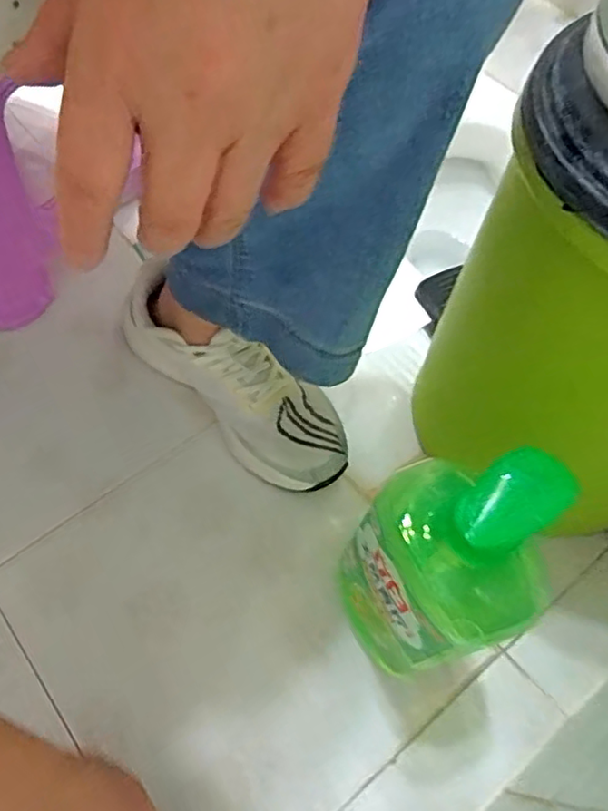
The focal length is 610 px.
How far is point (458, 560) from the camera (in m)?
0.349
